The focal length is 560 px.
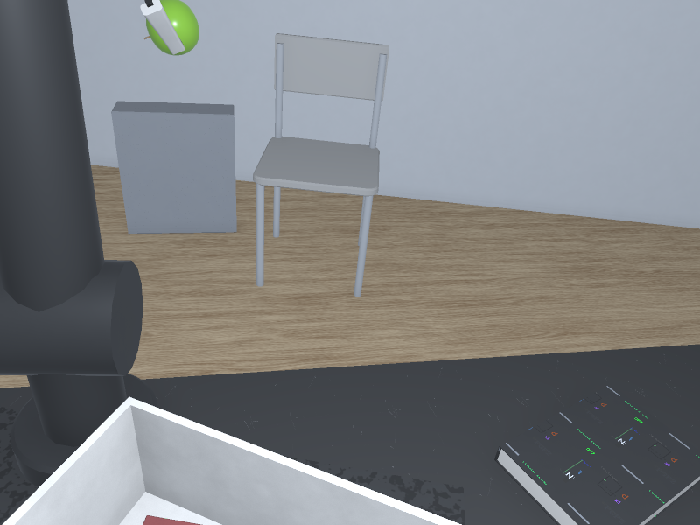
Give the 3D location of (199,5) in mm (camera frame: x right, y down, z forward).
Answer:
(-667, -1142, 2501)

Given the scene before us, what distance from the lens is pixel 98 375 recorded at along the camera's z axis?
0.491 metres

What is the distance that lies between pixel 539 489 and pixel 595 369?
243 mm

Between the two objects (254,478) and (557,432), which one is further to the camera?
(557,432)

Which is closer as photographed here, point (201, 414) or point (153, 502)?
point (153, 502)

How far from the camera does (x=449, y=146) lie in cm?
278.9

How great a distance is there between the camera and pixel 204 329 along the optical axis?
1935 mm

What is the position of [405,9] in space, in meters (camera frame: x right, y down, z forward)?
(0.243, -1.110, 2.464)

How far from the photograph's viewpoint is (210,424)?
24.01 inches

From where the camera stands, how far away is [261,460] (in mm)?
441

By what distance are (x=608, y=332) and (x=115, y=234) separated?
2032 mm

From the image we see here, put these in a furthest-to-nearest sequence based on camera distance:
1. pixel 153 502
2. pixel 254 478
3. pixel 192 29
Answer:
pixel 192 29 → pixel 153 502 → pixel 254 478

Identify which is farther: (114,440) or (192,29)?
(192,29)

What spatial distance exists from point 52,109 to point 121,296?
0.161 meters

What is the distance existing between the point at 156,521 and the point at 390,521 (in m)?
0.170

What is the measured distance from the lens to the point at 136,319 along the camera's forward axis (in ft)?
1.739

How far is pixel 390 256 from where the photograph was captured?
244.4 cm

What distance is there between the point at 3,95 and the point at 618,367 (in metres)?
0.742

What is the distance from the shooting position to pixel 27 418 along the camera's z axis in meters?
0.551

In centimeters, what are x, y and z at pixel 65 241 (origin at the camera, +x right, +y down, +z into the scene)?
(-21.7, -1.6, 42.9)

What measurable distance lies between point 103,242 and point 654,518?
88.16 inches

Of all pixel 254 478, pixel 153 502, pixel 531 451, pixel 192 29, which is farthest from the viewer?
pixel 192 29

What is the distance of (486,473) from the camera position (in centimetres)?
58.8
